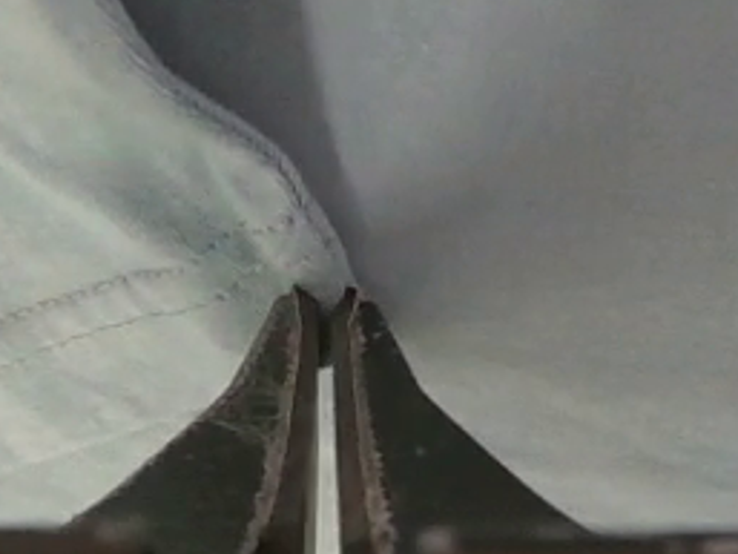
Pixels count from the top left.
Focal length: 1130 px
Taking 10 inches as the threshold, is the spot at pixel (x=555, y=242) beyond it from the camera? no
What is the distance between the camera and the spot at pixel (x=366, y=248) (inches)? 5.8
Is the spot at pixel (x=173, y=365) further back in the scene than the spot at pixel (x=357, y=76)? yes
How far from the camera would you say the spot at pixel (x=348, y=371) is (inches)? 4.7
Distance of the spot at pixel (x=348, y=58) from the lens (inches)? 5.3
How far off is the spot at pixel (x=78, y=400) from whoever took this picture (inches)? 6.6
